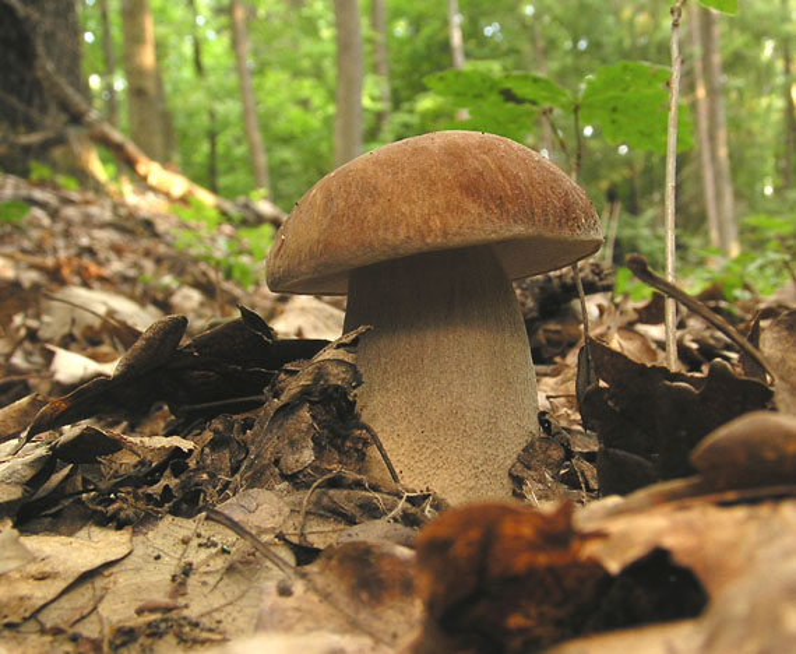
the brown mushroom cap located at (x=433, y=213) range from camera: 24.1 cm.
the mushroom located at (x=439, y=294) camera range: 28.2 cm.
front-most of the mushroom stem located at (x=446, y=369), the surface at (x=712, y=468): The surface at (x=712, y=468).
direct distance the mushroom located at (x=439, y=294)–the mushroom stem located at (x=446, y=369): 2.5 cm.
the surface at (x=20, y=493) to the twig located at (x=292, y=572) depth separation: 3.2 cm.
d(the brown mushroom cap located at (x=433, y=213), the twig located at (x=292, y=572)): 10.5 cm.
